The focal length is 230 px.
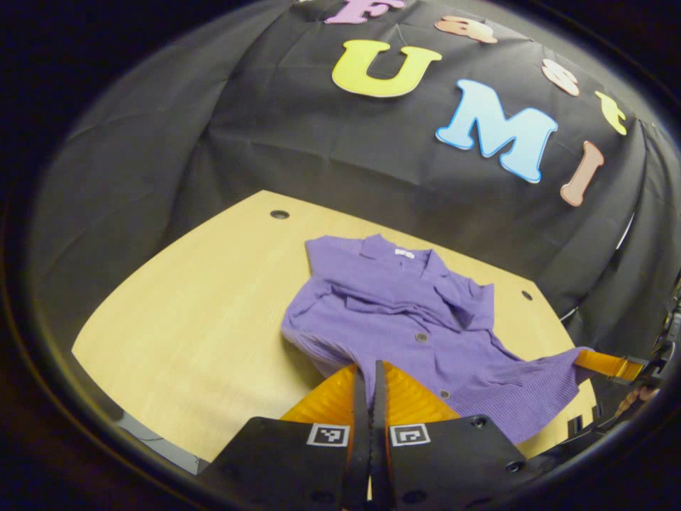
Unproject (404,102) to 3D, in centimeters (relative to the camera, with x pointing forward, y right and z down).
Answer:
(55.2, 18.4, -56.5)

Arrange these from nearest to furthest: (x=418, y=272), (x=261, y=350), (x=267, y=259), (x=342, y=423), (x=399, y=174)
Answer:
1. (x=342, y=423)
2. (x=261, y=350)
3. (x=267, y=259)
4. (x=418, y=272)
5. (x=399, y=174)

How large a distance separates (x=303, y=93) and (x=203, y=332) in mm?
852

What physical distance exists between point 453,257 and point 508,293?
9.64 inches

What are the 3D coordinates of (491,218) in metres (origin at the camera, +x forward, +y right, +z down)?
(0.668, 0.534, -0.157)

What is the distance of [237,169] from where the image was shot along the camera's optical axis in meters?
0.831

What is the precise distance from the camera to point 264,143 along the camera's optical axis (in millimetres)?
744

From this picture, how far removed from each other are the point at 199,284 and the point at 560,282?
1344 mm

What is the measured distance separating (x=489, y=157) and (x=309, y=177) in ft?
2.063

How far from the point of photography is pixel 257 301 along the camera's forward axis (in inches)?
14.78

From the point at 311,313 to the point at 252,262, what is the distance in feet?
0.620

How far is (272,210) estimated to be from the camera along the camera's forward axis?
692 millimetres

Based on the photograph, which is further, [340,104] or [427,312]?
[340,104]

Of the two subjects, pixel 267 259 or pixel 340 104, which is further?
pixel 340 104

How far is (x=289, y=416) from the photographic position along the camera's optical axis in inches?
3.03

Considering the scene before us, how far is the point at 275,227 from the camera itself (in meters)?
0.608

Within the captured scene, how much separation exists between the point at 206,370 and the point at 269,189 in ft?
2.541

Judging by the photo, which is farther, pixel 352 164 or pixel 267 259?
pixel 352 164

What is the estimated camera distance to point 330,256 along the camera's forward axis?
50.3cm

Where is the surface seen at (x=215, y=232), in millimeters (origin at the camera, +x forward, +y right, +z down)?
(521, -326, -68)

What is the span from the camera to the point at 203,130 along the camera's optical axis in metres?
0.754

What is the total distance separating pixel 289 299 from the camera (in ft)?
1.312

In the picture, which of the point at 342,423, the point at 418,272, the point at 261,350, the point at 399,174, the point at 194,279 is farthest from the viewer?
the point at 399,174
